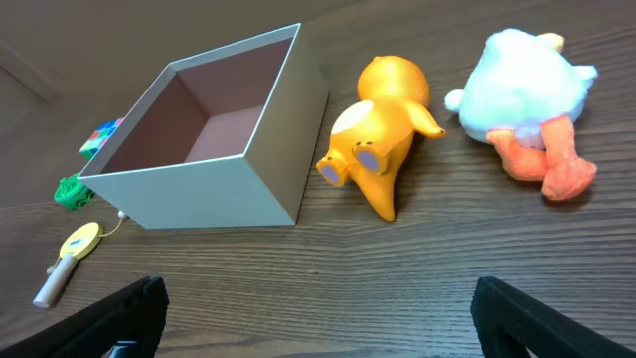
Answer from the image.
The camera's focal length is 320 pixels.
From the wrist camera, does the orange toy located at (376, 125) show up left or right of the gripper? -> right
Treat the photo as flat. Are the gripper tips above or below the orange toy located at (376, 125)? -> below
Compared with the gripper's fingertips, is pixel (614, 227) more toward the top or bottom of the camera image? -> top
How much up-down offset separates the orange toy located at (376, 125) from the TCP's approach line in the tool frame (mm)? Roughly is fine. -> up: 10
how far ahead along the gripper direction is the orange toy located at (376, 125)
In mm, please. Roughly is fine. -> 151
